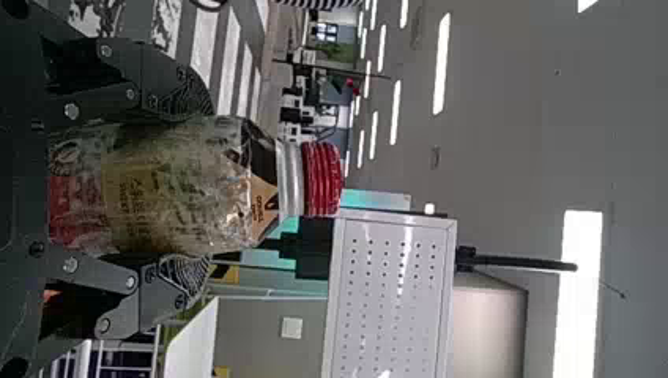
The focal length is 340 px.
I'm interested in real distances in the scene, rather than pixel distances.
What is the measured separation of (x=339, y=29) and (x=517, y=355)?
749.6 cm

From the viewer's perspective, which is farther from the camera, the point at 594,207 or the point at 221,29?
the point at 221,29

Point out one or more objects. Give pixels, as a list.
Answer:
- red-capped bottle (172, 189)

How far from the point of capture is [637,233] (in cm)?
165.3

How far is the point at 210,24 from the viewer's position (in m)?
3.489

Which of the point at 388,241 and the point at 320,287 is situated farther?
the point at 320,287

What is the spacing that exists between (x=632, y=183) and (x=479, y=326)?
47.15 inches

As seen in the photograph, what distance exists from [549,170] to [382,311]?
90.30 inches

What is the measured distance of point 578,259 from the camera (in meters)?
1.871

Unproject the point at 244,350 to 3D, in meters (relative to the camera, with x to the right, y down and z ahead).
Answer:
(-0.563, 1.029, 2.142)

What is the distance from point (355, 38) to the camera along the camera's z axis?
25.880 ft

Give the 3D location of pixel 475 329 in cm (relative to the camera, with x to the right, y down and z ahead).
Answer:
(91.8, 92.9, 221.1)

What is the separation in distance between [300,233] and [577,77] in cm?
206.9

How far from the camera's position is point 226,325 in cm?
215.3

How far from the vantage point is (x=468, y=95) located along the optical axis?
11.841 feet

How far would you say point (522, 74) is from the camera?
2.756 metres

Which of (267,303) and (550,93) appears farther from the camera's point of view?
(550,93)

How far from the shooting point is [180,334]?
47.81 inches
